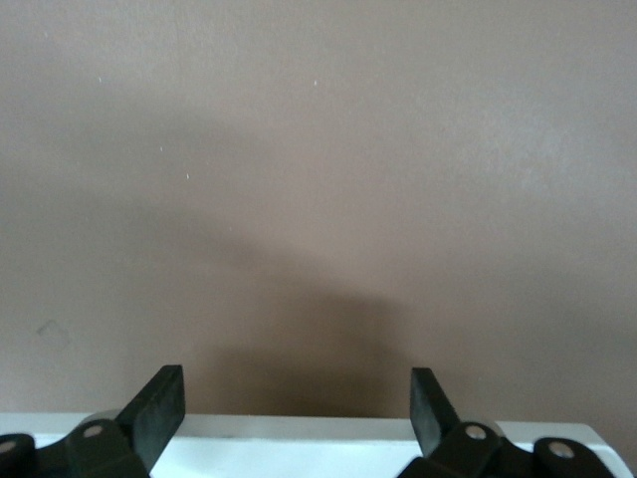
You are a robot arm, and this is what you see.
<question>what depth is point <213, 191> at
Answer in centimeters. Reply in plain English.</question>
<answer>Approximately 27.6 cm.</answer>
<question>Tell me how far into the scene point <192, 280> sits, measured from the camera. Answer in centimeters. Reply in plain English.</question>
<answer>29.4 cm from the camera.</answer>
<question>Straight-line distance, point <562, 247> to point <413, 269> in centimeters? Reply in plain English.</question>
<answer>Roughly 10.9 cm in a straight line.</answer>
<question>Need depth of point <54, 251> from the camera. Answer in centimeters. Reply in plain English.</question>
<answer>Close to 29.1 cm.</answer>
<question>What distance is point <466, 156> from the camera at in centimeters? Reply in plain English.</question>
<answer>26.5 cm.</answer>
